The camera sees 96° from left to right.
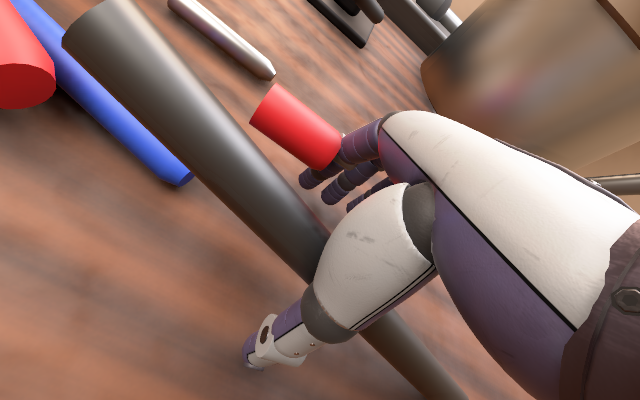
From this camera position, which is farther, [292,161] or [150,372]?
[292,161]

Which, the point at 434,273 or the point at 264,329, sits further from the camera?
the point at 264,329

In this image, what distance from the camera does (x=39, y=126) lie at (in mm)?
150

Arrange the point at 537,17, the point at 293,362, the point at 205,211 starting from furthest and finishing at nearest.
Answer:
1. the point at 537,17
2. the point at 205,211
3. the point at 293,362

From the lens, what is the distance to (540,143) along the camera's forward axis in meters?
0.430

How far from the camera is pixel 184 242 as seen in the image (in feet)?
0.538

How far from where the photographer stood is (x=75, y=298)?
12.7 centimetres

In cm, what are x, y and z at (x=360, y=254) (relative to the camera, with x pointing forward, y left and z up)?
(8.5, -1.2, -1.6)

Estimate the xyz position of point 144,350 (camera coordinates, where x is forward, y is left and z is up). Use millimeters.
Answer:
(132, 80, -69)

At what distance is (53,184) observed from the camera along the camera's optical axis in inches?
5.58

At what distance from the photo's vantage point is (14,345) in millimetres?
111

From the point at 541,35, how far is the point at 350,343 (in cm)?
45.4

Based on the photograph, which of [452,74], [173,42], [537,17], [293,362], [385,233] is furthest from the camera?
[452,74]

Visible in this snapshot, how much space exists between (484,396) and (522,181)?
10.42 inches

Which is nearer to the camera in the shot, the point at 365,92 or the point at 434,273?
the point at 434,273

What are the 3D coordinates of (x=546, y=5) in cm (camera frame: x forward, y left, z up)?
(37.4, -29.4, 25.3)

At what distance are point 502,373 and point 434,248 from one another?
0.938 ft

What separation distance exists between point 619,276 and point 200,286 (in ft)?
0.535

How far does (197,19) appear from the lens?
0.789 feet

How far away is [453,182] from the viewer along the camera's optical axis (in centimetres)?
7.3

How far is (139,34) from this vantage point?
0.235ft

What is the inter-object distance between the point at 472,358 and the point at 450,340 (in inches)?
1.15

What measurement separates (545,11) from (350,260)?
482 mm
